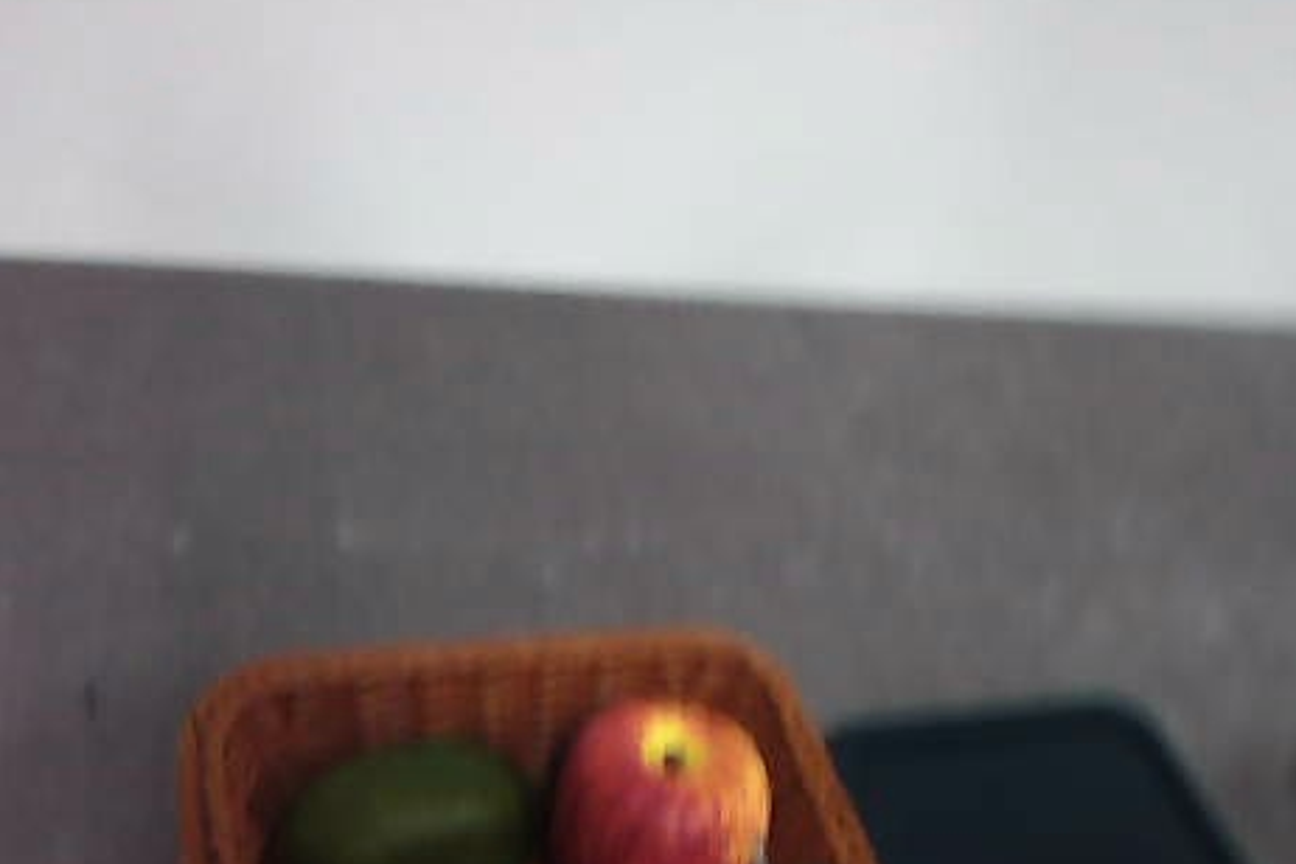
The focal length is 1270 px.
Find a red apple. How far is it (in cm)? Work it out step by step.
Pixel: (660, 820)
Opposite edges: (560, 786), (758, 846)
Size in the image = √((758 - 560)² + (846 - 786)²) = 207 px
Actual size ≈ 6.5 cm
Depth = focal length · actual size / size in the image = 1270 · 6.5 / 207 = 39.9 cm
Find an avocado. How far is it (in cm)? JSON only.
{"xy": [405, 834], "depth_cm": 37.7}
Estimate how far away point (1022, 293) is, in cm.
83.7
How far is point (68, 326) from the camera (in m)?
0.592
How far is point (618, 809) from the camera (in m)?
0.385
